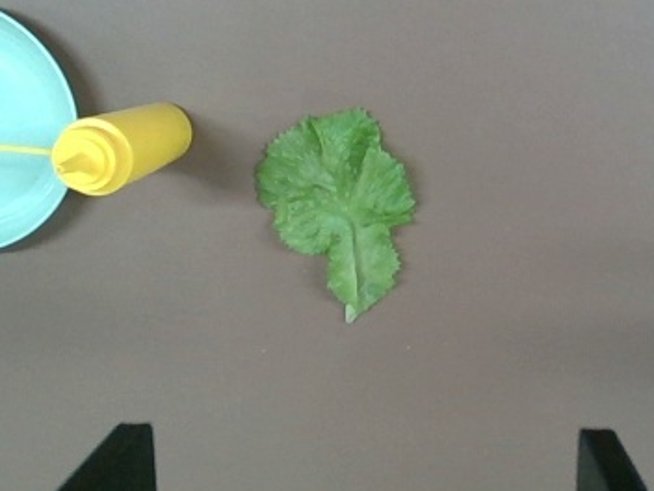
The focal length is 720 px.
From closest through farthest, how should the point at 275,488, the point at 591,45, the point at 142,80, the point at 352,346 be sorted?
the point at 591,45
the point at 142,80
the point at 352,346
the point at 275,488

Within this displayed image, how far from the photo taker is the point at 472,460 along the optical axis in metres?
0.633

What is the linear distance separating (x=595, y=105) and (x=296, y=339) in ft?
1.025

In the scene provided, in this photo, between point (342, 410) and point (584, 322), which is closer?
point (584, 322)

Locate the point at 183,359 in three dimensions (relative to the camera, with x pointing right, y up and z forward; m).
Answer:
(-0.119, -0.095, 0.638)

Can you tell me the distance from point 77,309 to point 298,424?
0.687 feet

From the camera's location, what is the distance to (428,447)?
0.634m

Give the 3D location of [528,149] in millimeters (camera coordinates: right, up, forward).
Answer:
(161, 76, 557)

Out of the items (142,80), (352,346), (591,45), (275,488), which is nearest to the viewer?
(591,45)

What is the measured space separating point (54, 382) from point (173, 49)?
0.302 metres

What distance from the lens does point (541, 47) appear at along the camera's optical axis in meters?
0.535

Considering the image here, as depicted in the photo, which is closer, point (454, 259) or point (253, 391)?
point (454, 259)

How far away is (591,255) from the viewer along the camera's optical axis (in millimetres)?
574

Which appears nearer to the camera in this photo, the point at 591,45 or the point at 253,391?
the point at 591,45

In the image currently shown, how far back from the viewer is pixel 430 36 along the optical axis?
543 millimetres

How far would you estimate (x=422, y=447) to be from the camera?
0.635m

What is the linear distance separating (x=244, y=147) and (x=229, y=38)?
0.086 m

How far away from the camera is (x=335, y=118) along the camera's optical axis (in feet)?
1.849

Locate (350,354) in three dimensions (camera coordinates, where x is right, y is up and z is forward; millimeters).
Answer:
(21, -91, 620)

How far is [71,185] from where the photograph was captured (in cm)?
44.6

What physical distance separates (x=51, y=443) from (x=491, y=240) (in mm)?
419

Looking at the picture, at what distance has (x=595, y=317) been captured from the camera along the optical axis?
0.587 metres

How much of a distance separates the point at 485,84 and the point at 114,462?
0.468 meters
